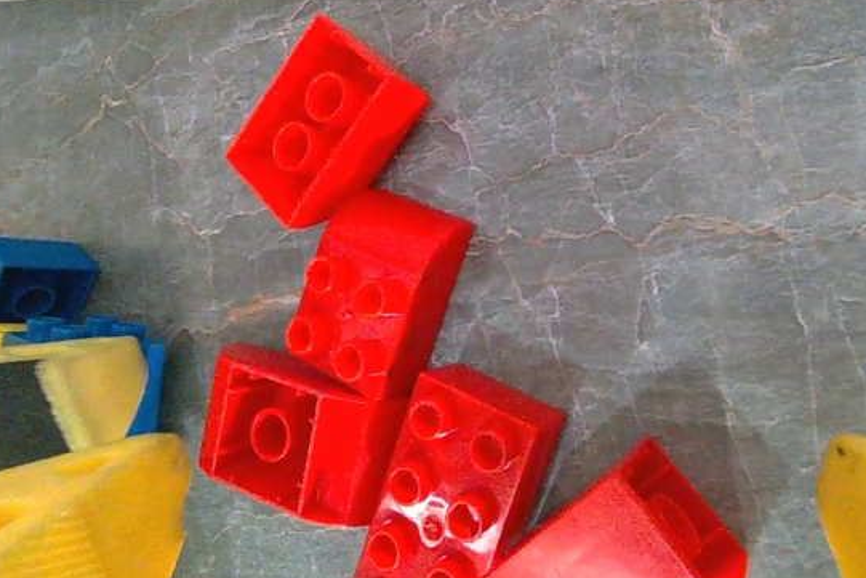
**Question:** Sorting detections by x descending, would the blue lego located at (36, 279) come after or before an object sitting exactly at the image centre?
**Answer:** after

**Question:** Which way would a fan aimed from the blue lego located at (36, 279) at the red lego located at (338, 111) push the air, right or left as seen by the camera?
**Answer:** right

